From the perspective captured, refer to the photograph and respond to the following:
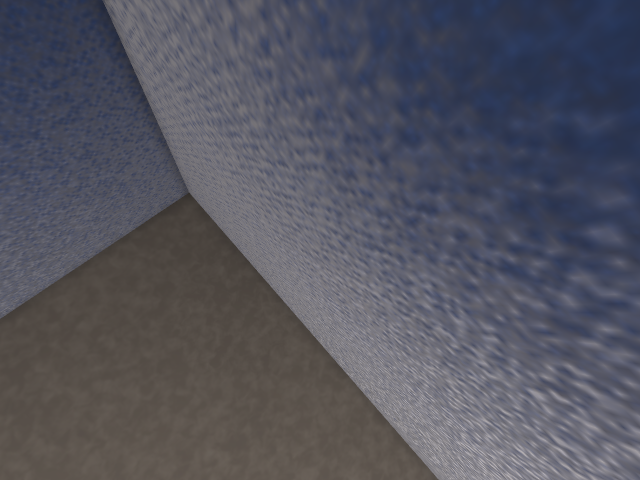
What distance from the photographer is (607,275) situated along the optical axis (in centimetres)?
18.2

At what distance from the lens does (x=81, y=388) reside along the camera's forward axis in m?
1.21

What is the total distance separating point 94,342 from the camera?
124.9 centimetres

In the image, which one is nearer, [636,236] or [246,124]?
[636,236]

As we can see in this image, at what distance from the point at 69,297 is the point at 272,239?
1.06m

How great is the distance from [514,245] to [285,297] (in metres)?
1.18

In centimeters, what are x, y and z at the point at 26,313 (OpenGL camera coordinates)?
(-117.1, -29.3, -121.5)

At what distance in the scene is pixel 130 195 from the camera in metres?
1.14

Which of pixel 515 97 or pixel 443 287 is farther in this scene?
pixel 443 287

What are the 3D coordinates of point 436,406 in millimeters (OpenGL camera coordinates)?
(249, -356, -651)

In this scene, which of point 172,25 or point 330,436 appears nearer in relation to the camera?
point 172,25

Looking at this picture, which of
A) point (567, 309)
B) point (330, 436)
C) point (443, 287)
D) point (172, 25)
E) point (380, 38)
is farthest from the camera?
point (330, 436)

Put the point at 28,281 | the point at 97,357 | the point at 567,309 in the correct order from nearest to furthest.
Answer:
the point at 567,309 < the point at 28,281 < the point at 97,357

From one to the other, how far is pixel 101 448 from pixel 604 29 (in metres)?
1.69

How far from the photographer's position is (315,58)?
0.25 meters

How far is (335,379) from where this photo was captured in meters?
1.45

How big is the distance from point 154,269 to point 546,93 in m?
1.50

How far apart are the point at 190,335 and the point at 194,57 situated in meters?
1.21

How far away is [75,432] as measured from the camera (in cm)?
117.2

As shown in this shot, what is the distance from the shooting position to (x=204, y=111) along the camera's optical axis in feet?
1.75

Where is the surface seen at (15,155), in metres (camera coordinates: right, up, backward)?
(-0.682, 0.189, -0.682)

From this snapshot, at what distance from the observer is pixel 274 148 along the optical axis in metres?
0.42

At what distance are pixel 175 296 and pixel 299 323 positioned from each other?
0.58 metres
